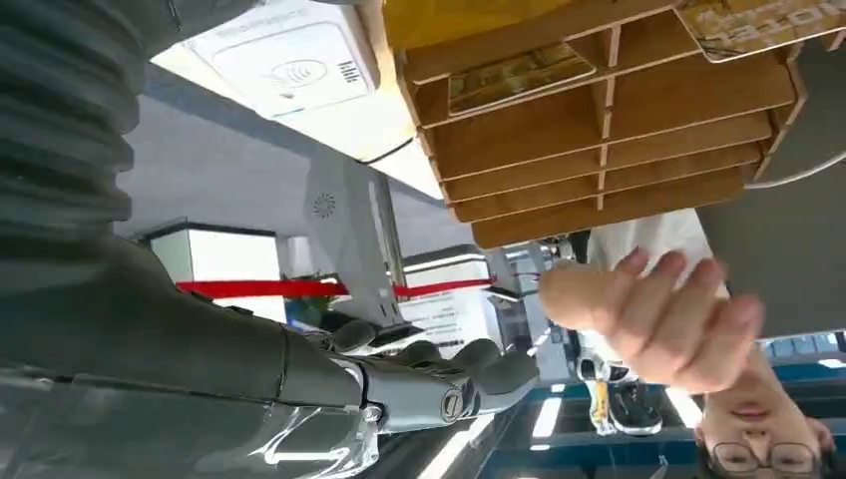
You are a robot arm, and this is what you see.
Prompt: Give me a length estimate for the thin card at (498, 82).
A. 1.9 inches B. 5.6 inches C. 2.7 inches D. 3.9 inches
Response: C. 2.7 inches

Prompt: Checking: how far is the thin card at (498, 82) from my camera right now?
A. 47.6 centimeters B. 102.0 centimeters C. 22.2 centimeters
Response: C. 22.2 centimeters

